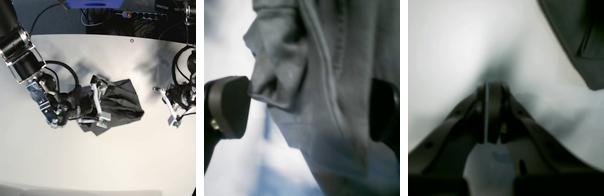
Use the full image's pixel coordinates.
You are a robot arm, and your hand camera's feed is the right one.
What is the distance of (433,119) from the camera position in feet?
0.553

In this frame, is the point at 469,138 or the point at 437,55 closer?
the point at 469,138

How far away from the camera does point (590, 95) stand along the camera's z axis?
176 mm

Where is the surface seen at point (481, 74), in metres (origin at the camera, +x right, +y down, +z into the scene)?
(-0.026, -0.025, 0.157)

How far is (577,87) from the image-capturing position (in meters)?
0.171

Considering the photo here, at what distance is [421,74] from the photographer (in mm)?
152

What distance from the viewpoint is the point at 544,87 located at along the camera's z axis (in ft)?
0.548

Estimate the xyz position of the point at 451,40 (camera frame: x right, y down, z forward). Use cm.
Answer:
(-5.5, -5.7, 14.4)

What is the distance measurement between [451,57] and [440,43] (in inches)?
0.67

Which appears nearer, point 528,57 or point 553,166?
point 553,166

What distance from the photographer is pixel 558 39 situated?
6.01 inches

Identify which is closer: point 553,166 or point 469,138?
point 553,166

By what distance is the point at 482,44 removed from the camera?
14.8cm

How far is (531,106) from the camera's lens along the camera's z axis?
6.81 inches

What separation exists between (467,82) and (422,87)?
5.1 centimetres

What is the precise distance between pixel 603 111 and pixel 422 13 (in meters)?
0.222

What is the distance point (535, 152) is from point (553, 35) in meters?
0.126
